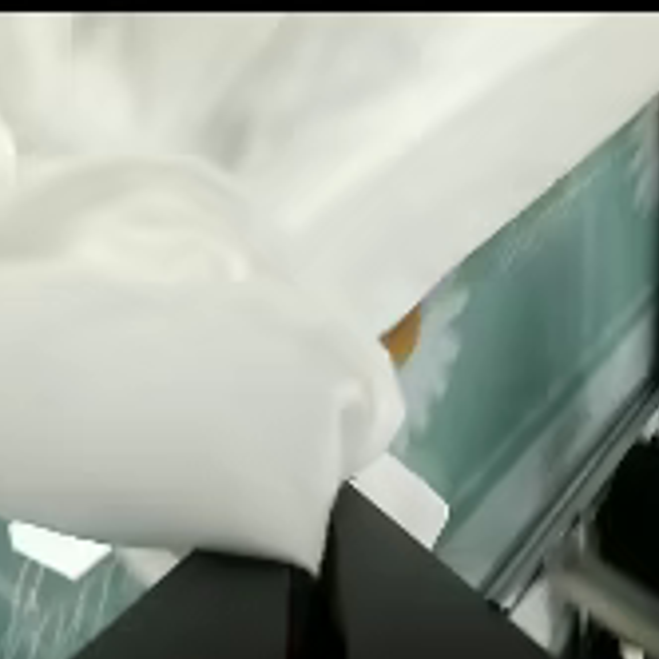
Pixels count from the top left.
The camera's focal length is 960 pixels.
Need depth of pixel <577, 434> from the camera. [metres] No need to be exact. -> 0.65 m
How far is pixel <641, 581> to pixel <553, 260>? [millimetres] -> 229 mm
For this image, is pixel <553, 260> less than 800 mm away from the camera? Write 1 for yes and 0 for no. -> 1
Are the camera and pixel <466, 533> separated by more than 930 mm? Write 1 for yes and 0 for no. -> 0
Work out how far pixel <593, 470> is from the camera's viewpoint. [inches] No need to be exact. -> 26 in
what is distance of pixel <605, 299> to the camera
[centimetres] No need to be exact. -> 66 cm
